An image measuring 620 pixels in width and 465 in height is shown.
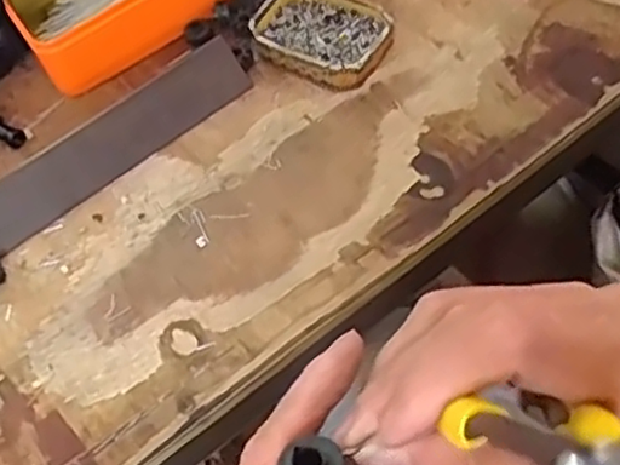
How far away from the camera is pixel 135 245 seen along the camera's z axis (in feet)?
1.55

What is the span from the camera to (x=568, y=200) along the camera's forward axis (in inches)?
46.14

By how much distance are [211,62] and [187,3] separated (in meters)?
0.06

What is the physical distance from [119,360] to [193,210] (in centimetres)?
10.1

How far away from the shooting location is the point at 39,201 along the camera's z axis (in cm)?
48.7

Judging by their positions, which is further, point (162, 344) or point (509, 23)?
point (509, 23)

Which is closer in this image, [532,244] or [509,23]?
[509,23]

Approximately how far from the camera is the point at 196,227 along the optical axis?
475 mm

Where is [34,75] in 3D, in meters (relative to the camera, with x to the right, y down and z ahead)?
(-0.190, -0.108, 0.548)

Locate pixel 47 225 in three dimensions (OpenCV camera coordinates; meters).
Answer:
(-0.161, -0.004, 0.489)

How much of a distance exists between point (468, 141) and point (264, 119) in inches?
5.05

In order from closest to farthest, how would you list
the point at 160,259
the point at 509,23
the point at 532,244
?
the point at 160,259
the point at 509,23
the point at 532,244

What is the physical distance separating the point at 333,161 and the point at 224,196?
70 mm

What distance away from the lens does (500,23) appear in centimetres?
51.5

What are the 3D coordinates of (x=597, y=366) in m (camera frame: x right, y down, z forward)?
(0.074, 0.035, 0.206)

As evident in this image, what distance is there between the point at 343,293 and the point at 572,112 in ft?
0.58

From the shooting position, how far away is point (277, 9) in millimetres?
536

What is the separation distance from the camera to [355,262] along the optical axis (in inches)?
17.58

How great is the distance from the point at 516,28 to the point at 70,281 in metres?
0.32

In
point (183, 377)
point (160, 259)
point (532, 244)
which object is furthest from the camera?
point (532, 244)

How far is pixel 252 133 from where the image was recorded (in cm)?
50.2

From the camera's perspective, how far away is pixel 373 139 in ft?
1.60
